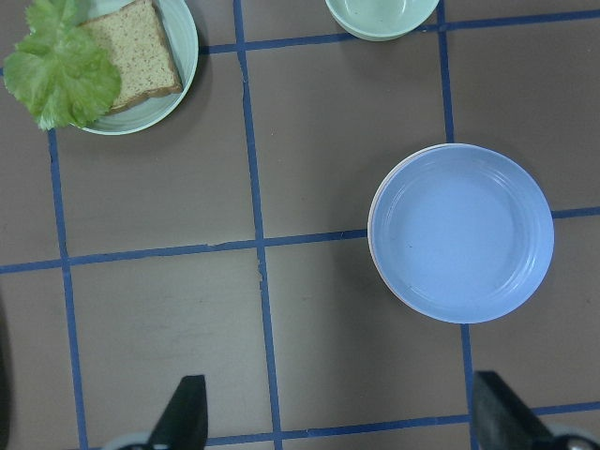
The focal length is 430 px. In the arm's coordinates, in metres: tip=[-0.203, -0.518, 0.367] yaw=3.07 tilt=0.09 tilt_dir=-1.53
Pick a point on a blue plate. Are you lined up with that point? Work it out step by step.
Blue plate: pixel (461, 230)
Spot straight below the gripper: (316, 269)
Gap right in the image ≈ 0.178 m
Gap up in the image ≈ 0.046 m
Image right, in the arm's axes = (cos(yaw), sin(yaw)) = (cos(3.07), sin(3.07)) = (-0.997, 0.072)
Image up, in the arm's axes = (-sin(yaw), cos(yaw)) = (-0.072, -0.997)
Move = gap right × image right + gap up × image up = 0.178 × (-0.997, 0.072) + 0.046 × (-0.072, -0.997) = (-0.181, -0.033) m
Goal = tip + move = (-0.203, -0.518) + (-0.181, -0.033) = (-0.384, -0.551) m
Length of the move = √((-0.181)² + (-0.033)²) = 0.184 m
Lined up (within 0.02 m)? 0.184 ≥ 0.02, so no
